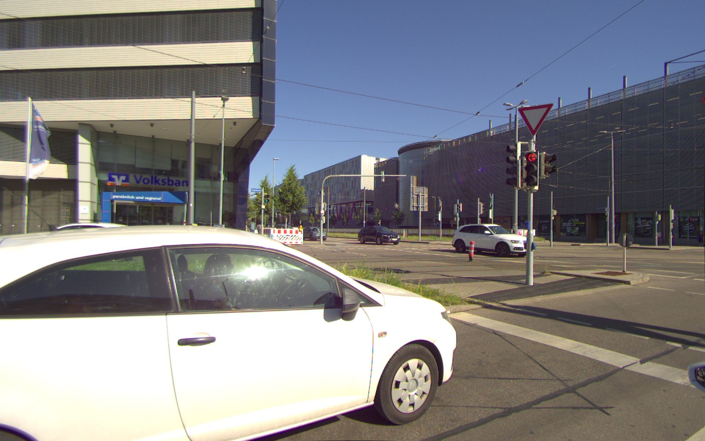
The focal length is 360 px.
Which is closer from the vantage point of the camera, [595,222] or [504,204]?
[595,222]

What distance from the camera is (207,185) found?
109 feet

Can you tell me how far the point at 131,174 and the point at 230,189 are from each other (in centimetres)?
804

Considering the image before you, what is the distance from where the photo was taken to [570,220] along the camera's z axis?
212 feet

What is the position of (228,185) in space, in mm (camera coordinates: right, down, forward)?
(-11986, -3389, 34180)

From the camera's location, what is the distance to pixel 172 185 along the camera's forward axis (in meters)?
35.1

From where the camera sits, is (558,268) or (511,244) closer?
(558,268)

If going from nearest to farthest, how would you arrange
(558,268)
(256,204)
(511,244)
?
(558,268)
(511,244)
(256,204)

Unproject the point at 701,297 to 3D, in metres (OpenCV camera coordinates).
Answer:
(7.13, 1.47, 7.44)

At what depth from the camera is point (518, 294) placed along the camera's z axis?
752 centimetres

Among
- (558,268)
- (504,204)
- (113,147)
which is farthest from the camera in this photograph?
(504,204)

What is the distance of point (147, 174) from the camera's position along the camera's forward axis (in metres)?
30.5

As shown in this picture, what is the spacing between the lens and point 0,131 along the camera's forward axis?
26993 mm

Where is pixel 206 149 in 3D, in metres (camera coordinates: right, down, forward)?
(-13.52, -6.45, 32.91)

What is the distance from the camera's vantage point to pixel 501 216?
77.7 m

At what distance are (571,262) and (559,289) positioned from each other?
6.62 m

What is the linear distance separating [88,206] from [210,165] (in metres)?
9.74

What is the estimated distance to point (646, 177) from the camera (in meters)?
54.2

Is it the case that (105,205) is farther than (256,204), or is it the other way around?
(256,204)

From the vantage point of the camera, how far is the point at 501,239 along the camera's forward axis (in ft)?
60.8

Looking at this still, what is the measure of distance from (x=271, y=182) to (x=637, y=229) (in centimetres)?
5517

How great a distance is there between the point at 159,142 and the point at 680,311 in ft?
113

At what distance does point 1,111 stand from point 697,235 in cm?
6886
